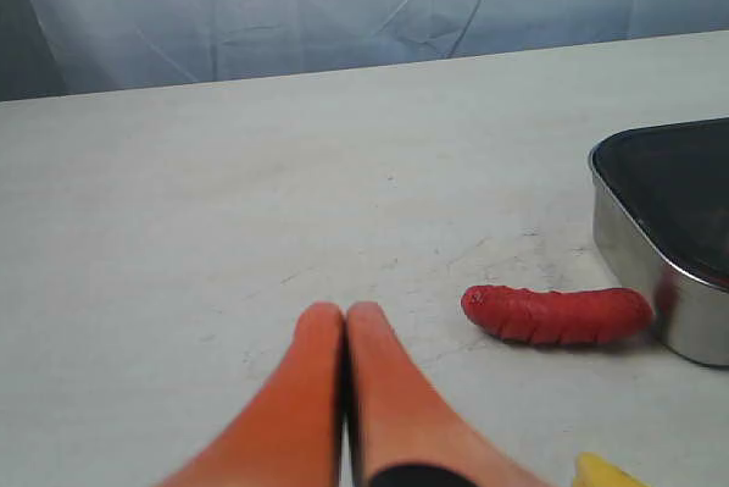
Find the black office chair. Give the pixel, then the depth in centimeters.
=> This photo doesn't show any black office chair.
Along the approach axis, how far is the box ahead of the jaws (centimeters)? Tell me briefly.
=> Approx. 17.0 cm.
